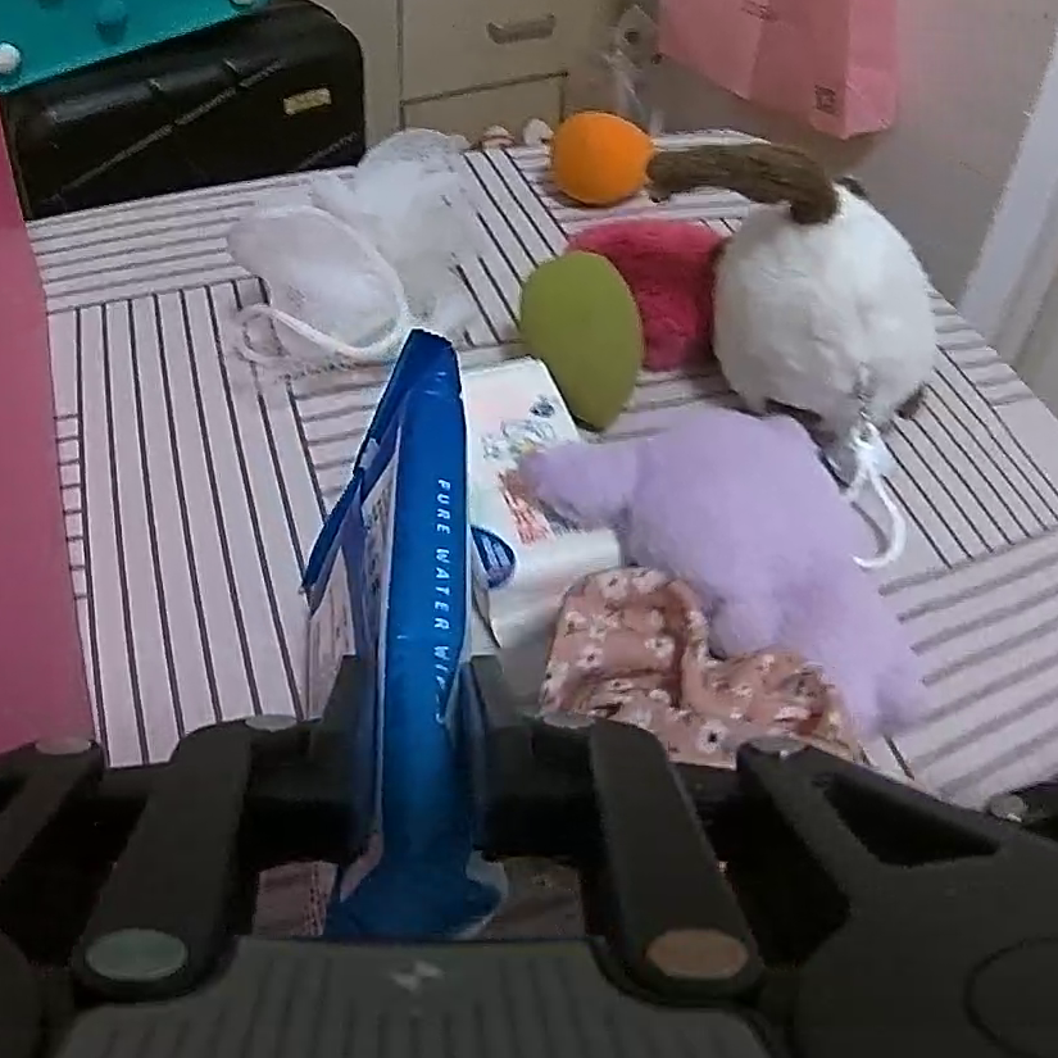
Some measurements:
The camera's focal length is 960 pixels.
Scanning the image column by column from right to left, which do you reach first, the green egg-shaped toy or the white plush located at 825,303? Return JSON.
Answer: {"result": "the white plush"}
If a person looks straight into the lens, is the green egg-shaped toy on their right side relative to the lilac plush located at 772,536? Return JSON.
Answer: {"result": "yes"}
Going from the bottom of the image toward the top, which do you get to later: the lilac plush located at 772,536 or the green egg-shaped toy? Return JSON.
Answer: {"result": "the green egg-shaped toy"}
